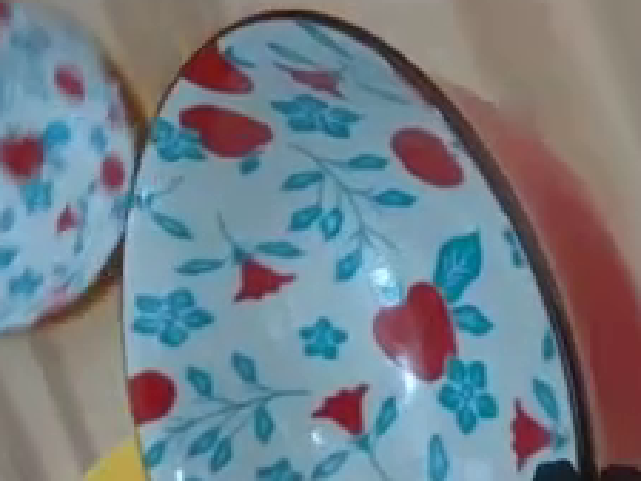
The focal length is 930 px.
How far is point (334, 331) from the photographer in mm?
177

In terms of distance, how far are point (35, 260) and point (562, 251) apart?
319 mm

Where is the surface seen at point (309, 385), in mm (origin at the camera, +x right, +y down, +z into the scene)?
(-2, 28, 180)

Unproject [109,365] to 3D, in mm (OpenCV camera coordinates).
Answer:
(-86, 53, 408)

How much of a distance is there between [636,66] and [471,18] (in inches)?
2.63

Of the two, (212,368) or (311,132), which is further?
(212,368)

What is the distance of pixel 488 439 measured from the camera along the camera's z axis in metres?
0.154

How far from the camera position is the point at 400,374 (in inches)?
6.70

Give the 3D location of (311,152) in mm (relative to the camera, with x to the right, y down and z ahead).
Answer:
(-1, -15, 166)

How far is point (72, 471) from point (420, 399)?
0.283 metres

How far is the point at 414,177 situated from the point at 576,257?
0.147ft

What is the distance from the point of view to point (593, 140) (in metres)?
0.346

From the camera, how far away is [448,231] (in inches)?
6.14

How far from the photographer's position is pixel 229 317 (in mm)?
186

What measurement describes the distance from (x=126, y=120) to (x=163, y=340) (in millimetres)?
218

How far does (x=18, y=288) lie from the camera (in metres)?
0.388

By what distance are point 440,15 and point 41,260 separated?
0.187 m

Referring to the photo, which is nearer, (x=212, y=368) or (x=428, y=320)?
(x=428, y=320)

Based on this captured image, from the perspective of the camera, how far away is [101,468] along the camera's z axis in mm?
355

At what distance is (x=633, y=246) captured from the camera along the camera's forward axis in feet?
1.111
